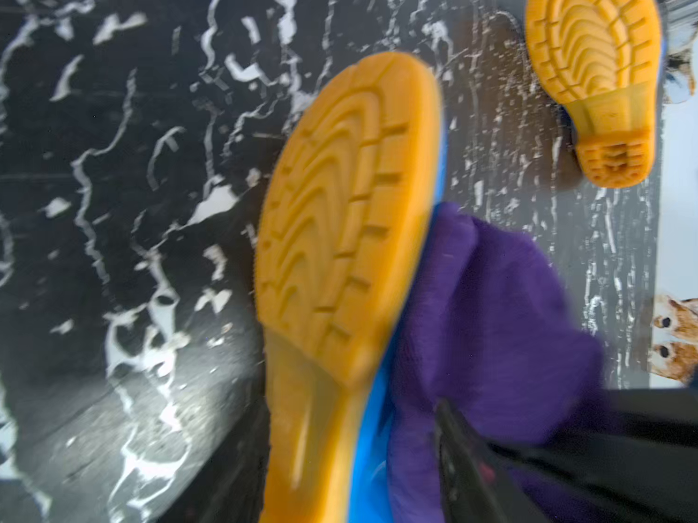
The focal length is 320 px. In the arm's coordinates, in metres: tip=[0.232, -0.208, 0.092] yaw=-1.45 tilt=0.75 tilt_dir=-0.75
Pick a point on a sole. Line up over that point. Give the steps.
Sole: pixel (593, 18)
Spot straight below the gripper: (353, 413)
Error right in the picture ≈ 0.249 m
Error up in the picture ≈ 0.211 m
Picture right, in the arm's axes = (cos(yaw), sin(yaw)) = (cos(-1.45), sin(-1.45)) = (0.121, -0.993)
Picture up, in the arm's axes = (-sin(yaw), cos(yaw)) = (0.993, 0.121)
Move = error right * picture right + error up * picture up = 0.249 * (0.121, -0.993) + 0.211 * (0.993, 0.121) = (0.240, -0.222) m
Goal = tip + move = (0.232, -0.208) + (0.240, -0.222) = (0.472, -0.430) m
Distance to move = sqrt(0.240^2 + (-0.222)^2) = 0.327 m
Lined up before the move (within 0.02 m)? 0.327 >= 0.02, so no
